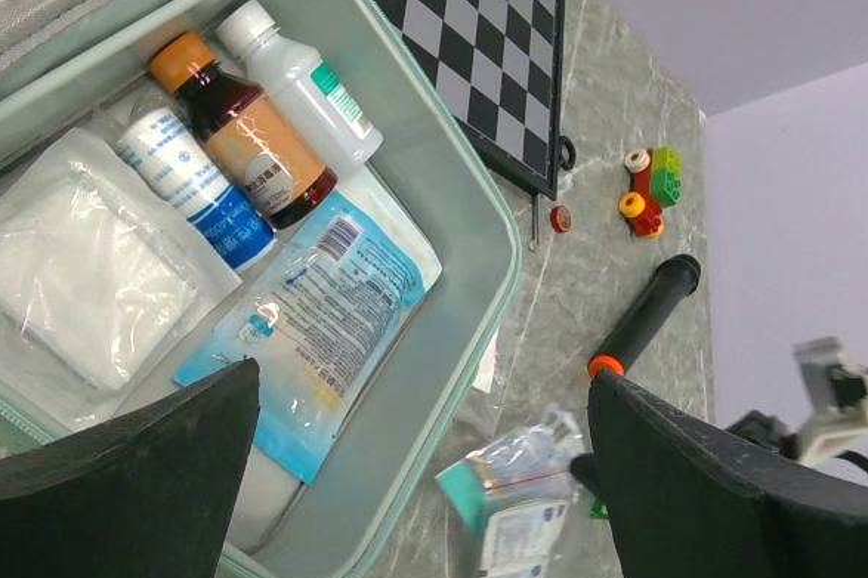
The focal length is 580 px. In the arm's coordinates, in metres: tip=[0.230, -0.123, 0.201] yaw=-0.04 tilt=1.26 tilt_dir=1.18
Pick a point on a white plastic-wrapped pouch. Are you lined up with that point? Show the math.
White plastic-wrapped pouch: pixel (93, 275)
Where the gripper would land, going straight down: (161, 401)
Offset right in the picture: about -0.036 m
Offset up in the picture: about 0.052 m
Picture right, in the arm's axes = (cos(yaw), sin(yaw)) = (cos(-0.04), sin(-0.04)) = (0.999, -0.040)
Picture up, in the arm's axes = (-sin(yaw), cos(yaw)) = (0.040, 0.999)
Move = offset right * picture right + offset up * picture up = -0.036 * (0.999, -0.040) + 0.052 * (0.040, 0.999) = (-0.034, 0.053) m
New position = tip + move = (0.230, -0.123) + (-0.034, 0.053) = (0.196, -0.070) m
Length of the move = sqrt((-0.034)^2 + 0.053^2) = 0.063 m
Lined up (within 0.02 m)? 0.063 >= 0.02, so no
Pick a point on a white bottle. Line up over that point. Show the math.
White bottle: pixel (309, 96)
Where the gripper would land, going straight down: (161, 401)
Offset right in the picture: about 0.045 m
Offset up in the picture: about 0.164 m
Picture right, in the arm's axes = (cos(yaw), sin(yaw)) = (cos(-0.04), sin(-0.04)) = (0.999, -0.040)
Picture up, in the arm's axes = (-sin(yaw), cos(yaw)) = (0.040, 0.999)
Move = offset right * picture right + offset up * picture up = 0.045 * (0.999, -0.040) + 0.164 * (0.040, 0.999) = (0.052, 0.162) m
New position = tip + move = (0.230, -0.123) + (0.052, 0.162) = (0.282, 0.039) m
Length of the move = sqrt(0.052^2 + 0.162^2) = 0.170 m
Already lined up (within 0.02 m)? 0.170 >= 0.02, so no
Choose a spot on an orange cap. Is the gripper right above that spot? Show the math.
Orange cap: pixel (178, 61)
Where the gripper would land, going straight down: (161, 401)
Offset right in the picture: about -0.019 m, after correcting for the viewing angle (in raw pixels, the point is right of the landing spot)
Offset up in the picture: about 0.157 m
Picture right, in the arm's axes = (cos(yaw), sin(yaw)) = (cos(-0.04), sin(-0.04)) = (0.999, -0.040)
Picture up, in the arm's axes = (-sin(yaw), cos(yaw)) = (0.040, 0.999)
Move = offset right * picture right + offset up * picture up = -0.019 * (0.999, -0.040) + 0.157 * (0.040, 0.999) = (-0.013, 0.158) m
New position = tip + move = (0.230, -0.123) + (-0.013, 0.158) = (0.217, 0.035) m
Length of the move = sqrt((-0.013)^2 + 0.158^2) = 0.159 m
Lined up (within 0.02 m)? 0.159 >= 0.02, so no
